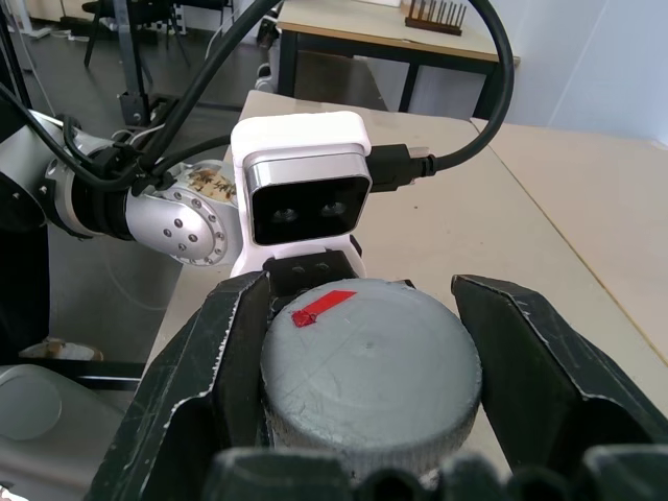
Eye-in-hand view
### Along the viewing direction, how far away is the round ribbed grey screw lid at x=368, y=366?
About 3.2 in.

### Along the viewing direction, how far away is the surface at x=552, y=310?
About 2.9 in.

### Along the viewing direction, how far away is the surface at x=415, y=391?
About 3.0 in.

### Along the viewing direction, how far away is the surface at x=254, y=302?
About 3.3 in.

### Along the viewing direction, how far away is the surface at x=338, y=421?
About 2.9 in.

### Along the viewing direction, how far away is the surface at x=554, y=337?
About 2.6 in.

